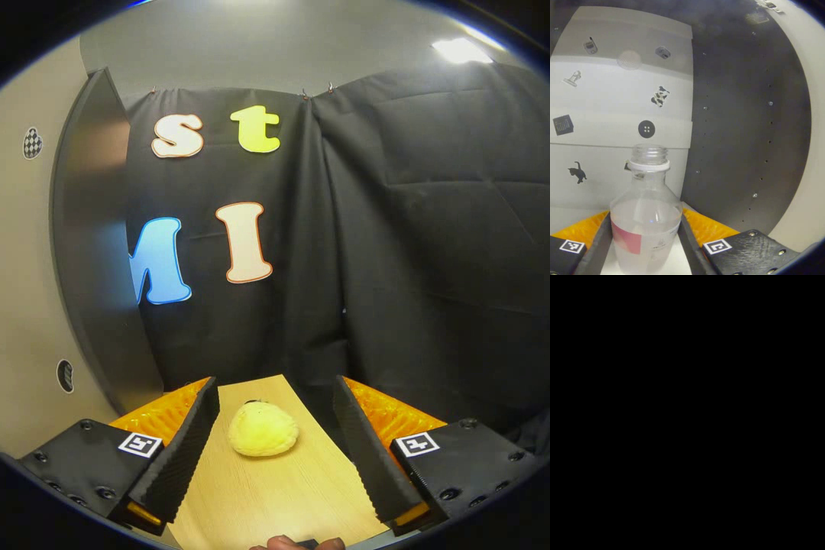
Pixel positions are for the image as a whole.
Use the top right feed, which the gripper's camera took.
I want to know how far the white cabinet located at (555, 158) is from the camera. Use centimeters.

20.5

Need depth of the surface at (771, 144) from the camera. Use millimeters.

207

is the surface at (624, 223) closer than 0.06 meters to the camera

no

